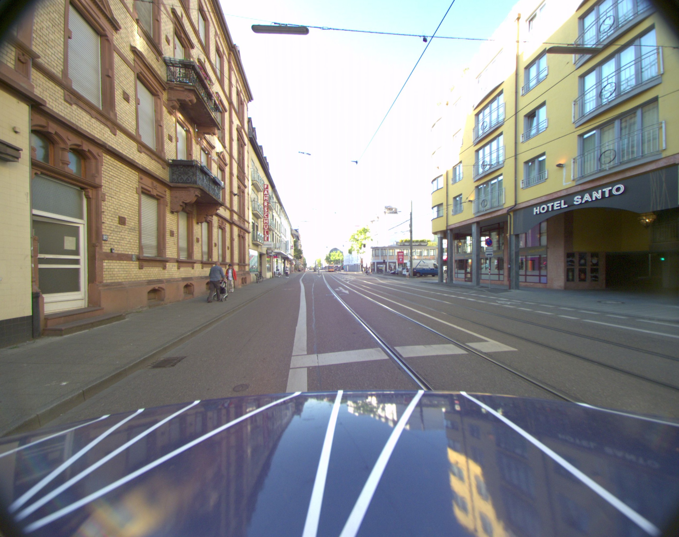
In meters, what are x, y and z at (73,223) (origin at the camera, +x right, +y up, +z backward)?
(-6.45, 1.15, -5.75)

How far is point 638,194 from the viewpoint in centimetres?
918

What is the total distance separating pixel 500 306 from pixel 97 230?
14.0m

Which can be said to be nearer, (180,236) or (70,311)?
(70,311)

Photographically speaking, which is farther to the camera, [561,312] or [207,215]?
[207,215]

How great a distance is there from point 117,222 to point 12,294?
3.12 m

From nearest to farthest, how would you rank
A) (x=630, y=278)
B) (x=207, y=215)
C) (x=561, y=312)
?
(x=561, y=312)
(x=207, y=215)
(x=630, y=278)

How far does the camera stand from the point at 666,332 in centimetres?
623

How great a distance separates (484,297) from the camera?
515 inches

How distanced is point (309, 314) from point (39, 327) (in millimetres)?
6286

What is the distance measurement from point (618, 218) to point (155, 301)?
83.3 feet

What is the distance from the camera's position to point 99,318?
603cm

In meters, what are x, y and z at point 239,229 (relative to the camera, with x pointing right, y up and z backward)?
(-7.64, 3.14, -18.01)

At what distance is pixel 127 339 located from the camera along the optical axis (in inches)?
212

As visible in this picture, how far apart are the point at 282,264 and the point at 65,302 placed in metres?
42.4

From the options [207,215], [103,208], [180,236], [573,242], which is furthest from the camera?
[573,242]

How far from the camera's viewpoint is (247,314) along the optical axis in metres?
9.19

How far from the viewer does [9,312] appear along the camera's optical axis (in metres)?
4.17

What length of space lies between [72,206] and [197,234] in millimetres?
5856

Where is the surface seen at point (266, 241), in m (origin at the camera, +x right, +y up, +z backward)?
(-8.44, 3.33, -26.85)

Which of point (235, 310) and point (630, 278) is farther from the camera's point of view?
point (630, 278)

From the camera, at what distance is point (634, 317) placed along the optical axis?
776 centimetres

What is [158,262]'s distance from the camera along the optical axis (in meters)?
8.42
